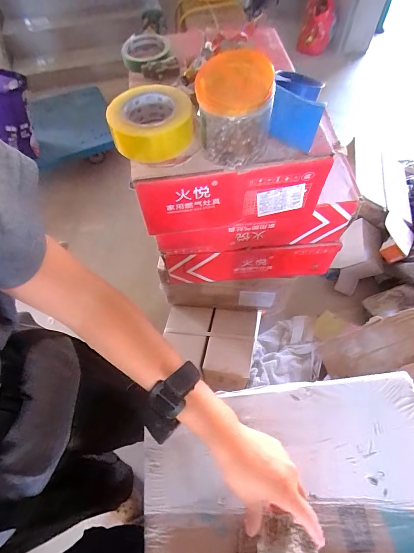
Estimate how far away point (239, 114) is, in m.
0.40
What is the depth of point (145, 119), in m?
0.47
